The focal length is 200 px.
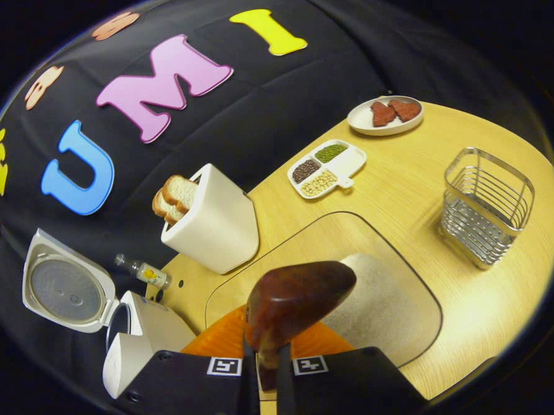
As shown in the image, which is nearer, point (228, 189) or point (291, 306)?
point (291, 306)

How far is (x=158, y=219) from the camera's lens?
23.61 inches

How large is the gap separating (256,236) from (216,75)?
0.523 metres

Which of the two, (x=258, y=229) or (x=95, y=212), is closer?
(x=258, y=229)

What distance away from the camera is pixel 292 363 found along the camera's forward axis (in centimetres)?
5.8

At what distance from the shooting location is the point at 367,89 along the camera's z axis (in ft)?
1.937

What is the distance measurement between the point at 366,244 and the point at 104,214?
0.764 m

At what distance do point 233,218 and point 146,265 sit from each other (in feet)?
1.182

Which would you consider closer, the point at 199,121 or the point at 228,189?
the point at 228,189

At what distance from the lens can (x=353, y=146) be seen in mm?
394

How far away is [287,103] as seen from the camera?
546mm

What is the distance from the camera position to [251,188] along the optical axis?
0.652 meters

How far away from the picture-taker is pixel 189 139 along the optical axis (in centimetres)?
51.1

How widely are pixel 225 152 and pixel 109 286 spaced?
519 millimetres

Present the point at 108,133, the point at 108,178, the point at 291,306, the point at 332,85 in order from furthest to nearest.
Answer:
1. the point at 332,85
2. the point at 108,178
3. the point at 108,133
4. the point at 291,306

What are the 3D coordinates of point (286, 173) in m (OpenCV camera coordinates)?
(0.026, -0.101, 0.510)

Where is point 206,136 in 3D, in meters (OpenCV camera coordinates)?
(-0.203, -0.242, 0.524)

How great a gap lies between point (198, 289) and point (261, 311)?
424 millimetres

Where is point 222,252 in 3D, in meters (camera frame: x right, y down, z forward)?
(-0.098, 0.093, 0.340)

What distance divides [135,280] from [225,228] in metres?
0.646

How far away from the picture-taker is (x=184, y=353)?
0.183ft

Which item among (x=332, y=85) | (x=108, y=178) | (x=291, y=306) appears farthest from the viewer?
(x=332, y=85)

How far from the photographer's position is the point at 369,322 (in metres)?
0.173
